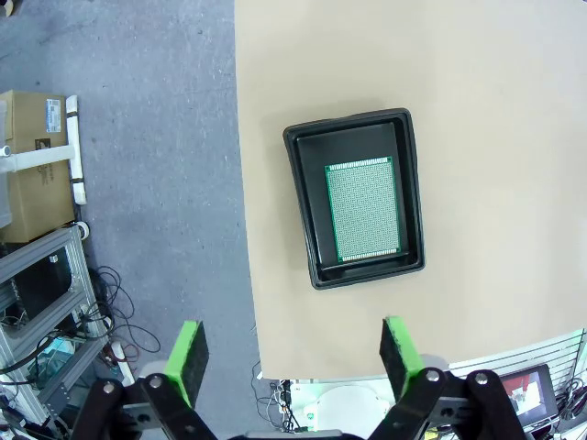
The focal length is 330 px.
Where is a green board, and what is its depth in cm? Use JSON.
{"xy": [361, 187], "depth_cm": 37.9}
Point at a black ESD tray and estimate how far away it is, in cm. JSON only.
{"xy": [371, 135], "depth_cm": 35.9}
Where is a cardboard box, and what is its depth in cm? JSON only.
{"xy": [39, 192], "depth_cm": 106.0}
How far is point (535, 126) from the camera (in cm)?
35.1
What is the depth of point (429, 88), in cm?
34.6
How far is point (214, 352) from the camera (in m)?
1.518
